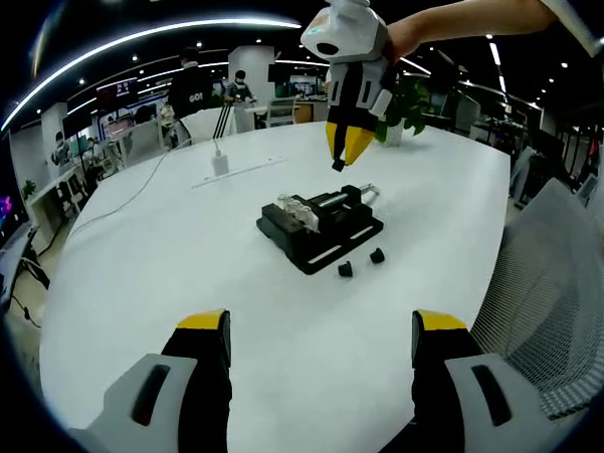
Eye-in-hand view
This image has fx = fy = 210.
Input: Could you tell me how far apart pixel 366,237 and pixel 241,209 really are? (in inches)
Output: 8.8 in.
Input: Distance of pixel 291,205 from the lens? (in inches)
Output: 10.8 in.
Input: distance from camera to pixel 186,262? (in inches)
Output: 10.4 in.
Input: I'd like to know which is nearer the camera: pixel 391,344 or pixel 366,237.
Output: Pixel 391,344.
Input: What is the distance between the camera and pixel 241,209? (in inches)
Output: 14.9 in.
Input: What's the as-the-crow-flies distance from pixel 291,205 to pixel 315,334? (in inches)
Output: 6.4 in.
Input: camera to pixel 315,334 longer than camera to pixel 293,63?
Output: No.
